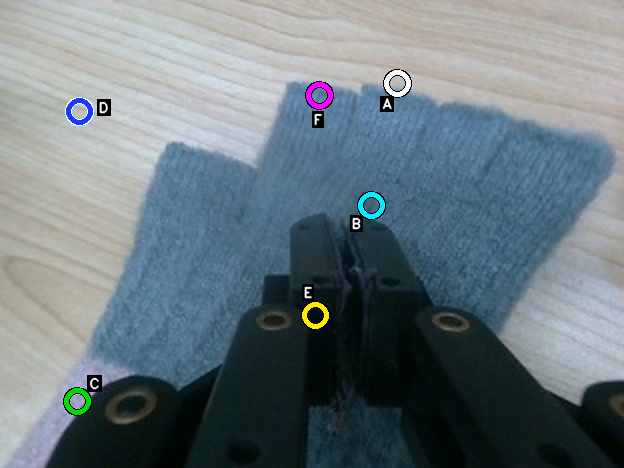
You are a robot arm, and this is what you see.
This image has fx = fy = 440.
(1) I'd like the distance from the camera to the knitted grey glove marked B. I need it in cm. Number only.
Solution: 10.2
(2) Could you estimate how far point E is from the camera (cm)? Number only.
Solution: 7.4
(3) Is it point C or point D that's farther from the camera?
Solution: point D
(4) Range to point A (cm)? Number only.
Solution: 14.9
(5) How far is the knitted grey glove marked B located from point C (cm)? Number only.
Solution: 9.2
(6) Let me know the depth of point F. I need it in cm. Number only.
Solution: 14.7
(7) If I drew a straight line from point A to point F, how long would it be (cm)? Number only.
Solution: 2.7
